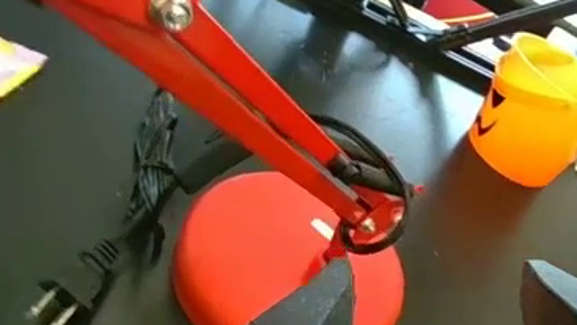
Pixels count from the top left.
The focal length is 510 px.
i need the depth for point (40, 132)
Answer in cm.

Around 36.2 cm

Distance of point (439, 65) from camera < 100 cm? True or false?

True

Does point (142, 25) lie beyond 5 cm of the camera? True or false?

True

